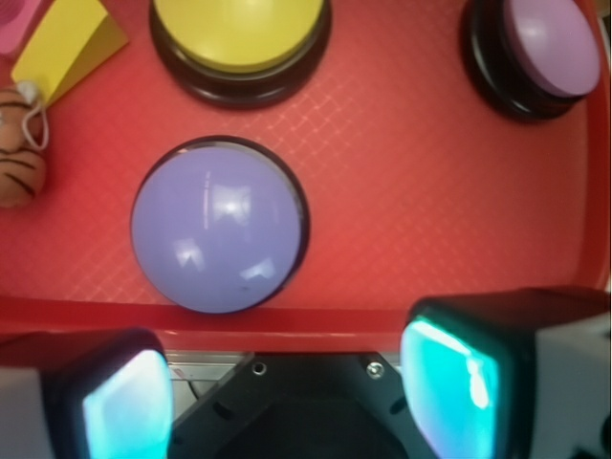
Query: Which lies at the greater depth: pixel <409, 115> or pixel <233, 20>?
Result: pixel <409, 115>
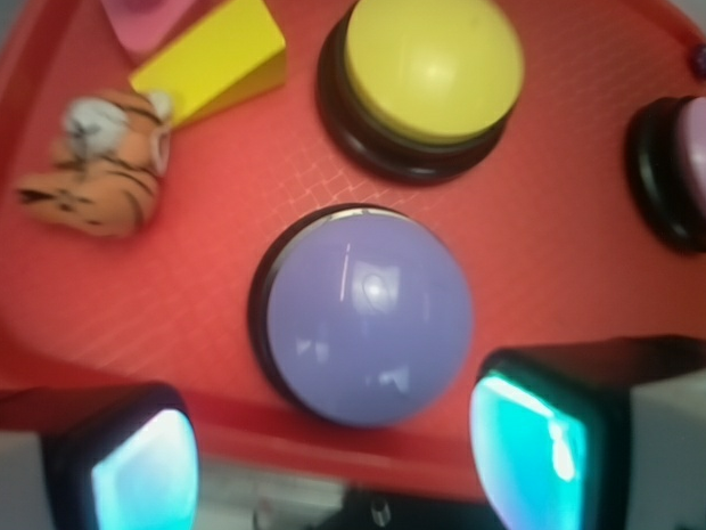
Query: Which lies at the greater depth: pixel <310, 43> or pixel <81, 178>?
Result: pixel <310, 43>
